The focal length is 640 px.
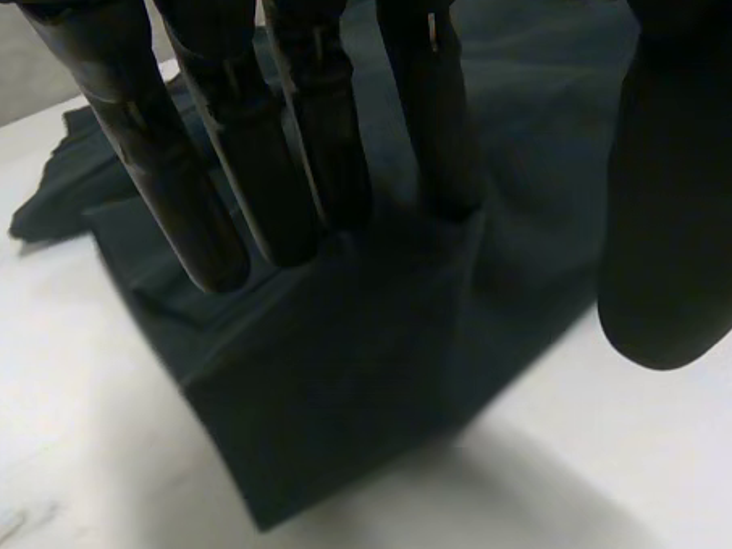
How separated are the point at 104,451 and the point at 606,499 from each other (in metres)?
0.27

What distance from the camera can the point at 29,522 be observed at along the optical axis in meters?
0.33

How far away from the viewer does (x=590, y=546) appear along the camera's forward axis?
235 mm

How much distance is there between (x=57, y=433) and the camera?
0.37 m

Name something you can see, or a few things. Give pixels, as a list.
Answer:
- dark cloth [346, 399]

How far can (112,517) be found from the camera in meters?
0.32

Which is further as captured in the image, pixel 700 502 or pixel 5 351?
pixel 5 351

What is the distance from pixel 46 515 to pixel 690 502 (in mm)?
309

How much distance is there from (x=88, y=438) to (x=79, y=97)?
437 millimetres

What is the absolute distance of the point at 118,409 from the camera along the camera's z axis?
37.3 cm

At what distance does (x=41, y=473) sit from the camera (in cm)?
34.7

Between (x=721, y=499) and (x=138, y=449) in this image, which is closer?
(x=721, y=499)

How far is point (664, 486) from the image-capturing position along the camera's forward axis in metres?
0.24

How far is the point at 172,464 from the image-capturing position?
1.108 feet

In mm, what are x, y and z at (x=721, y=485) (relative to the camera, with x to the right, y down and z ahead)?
(143, 85, 239)

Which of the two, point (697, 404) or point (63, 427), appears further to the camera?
point (63, 427)

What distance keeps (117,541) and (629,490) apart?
242 millimetres

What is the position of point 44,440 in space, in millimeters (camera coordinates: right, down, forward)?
(-182, 94, 365)
